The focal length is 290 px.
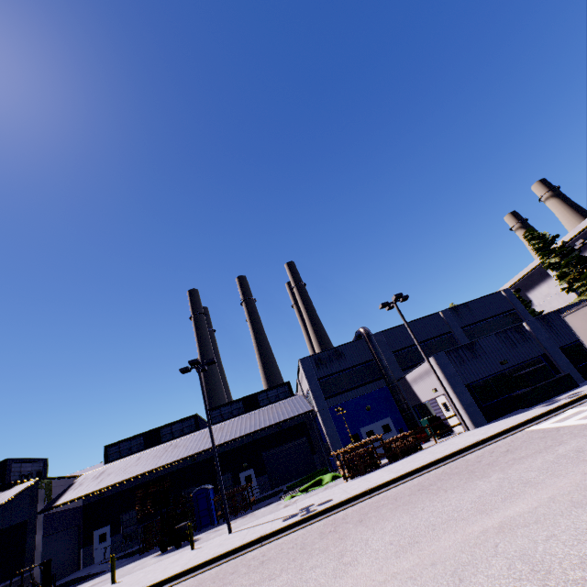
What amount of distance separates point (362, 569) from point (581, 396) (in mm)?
16054

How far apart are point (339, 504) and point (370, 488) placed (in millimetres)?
1544

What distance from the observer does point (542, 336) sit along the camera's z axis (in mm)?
21547

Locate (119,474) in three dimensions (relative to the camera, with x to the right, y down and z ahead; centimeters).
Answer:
(-1578, 1644, 2664)

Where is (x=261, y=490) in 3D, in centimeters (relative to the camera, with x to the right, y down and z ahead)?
(-321, 1995, 2977)

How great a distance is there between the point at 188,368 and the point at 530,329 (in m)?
25.0

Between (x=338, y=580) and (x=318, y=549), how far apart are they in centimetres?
283

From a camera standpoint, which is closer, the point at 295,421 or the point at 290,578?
the point at 290,578

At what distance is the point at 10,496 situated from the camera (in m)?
22.3

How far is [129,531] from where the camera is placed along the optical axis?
28188mm

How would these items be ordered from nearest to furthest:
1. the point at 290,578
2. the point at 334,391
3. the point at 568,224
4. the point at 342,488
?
1. the point at 290,578
2. the point at 342,488
3. the point at 334,391
4. the point at 568,224

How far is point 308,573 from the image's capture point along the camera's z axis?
24.7ft

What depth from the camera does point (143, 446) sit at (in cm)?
3438

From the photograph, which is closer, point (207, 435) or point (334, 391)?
point (334, 391)

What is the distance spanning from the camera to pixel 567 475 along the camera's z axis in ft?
23.7

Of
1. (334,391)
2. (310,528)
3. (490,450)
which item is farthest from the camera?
(334,391)

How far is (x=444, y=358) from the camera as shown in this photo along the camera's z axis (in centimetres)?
2069

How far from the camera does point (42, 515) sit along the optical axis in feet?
79.2

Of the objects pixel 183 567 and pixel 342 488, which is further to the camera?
pixel 342 488

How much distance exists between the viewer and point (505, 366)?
2066cm

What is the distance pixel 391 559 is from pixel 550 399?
1809 centimetres

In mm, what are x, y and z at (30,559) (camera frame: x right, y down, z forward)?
(-20019, 20228, 22359)

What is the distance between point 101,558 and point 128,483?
5.88 meters
